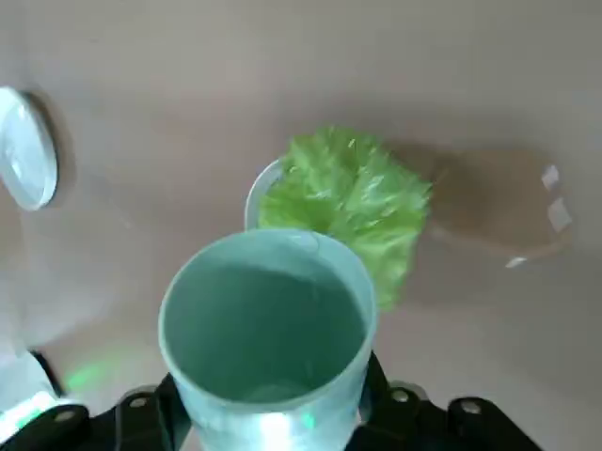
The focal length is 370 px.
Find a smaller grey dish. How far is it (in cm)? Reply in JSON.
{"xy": [259, 195], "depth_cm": 28.4}
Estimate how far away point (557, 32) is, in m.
0.20
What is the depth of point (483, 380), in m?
0.28
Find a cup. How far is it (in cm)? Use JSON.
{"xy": [267, 328], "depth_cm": 15.4}
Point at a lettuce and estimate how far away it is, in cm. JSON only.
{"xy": [350, 201], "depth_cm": 23.2}
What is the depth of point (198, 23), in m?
0.34
